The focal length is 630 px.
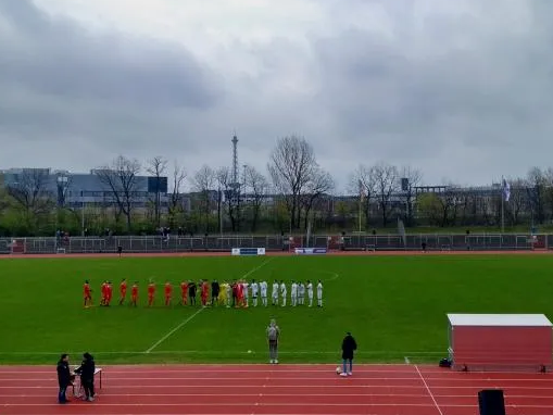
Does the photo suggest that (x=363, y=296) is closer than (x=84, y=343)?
No

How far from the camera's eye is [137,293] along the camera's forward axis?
32.2 meters

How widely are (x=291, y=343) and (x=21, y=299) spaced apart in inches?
684

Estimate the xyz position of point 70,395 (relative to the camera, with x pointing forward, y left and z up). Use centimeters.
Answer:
(1633, 527, -482)

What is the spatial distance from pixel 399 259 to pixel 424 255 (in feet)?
14.5

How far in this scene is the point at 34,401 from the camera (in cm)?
1595

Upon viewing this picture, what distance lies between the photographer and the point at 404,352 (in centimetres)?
2035

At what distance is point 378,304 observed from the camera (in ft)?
96.8

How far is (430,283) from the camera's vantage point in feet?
121

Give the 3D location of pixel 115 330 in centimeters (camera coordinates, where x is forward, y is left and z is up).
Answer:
(2467, 623, -478)

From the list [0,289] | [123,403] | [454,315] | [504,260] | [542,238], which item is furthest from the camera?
[542,238]

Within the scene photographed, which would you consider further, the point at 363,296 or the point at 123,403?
the point at 363,296

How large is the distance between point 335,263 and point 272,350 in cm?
3252

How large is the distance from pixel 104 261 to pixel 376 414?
45.0 m

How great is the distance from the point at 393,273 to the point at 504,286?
361 inches

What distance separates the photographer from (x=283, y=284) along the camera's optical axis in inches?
1323

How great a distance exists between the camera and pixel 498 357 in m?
18.2

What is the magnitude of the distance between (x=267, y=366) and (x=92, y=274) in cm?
2837

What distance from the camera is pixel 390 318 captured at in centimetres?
2608

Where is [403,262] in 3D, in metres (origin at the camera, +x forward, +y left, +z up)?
(51.34, -10.47, -4.51)

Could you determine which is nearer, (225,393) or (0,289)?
(225,393)

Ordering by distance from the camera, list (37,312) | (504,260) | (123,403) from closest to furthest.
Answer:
(123,403) < (37,312) < (504,260)

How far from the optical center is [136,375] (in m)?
18.3
